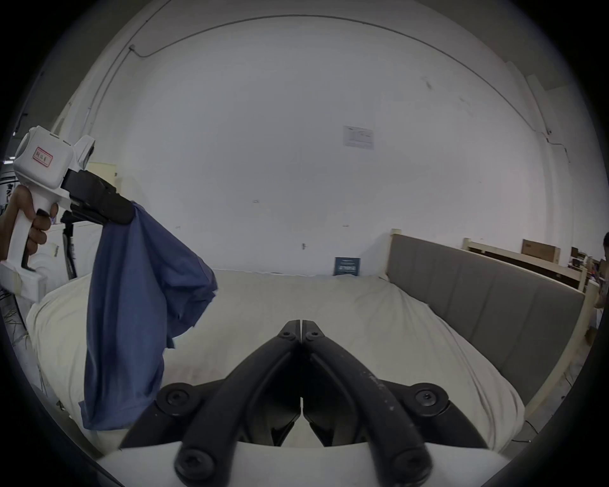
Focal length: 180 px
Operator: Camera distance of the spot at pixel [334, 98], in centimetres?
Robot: 103.6 centimetres
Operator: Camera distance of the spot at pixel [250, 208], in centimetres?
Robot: 116.6 centimetres
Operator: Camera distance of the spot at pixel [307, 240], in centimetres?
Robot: 120.5 centimetres
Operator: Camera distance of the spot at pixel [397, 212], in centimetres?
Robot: 118.1 centimetres
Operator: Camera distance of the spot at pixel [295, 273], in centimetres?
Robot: 124.0 centimetres
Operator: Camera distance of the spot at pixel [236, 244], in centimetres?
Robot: 120.1 centimetres
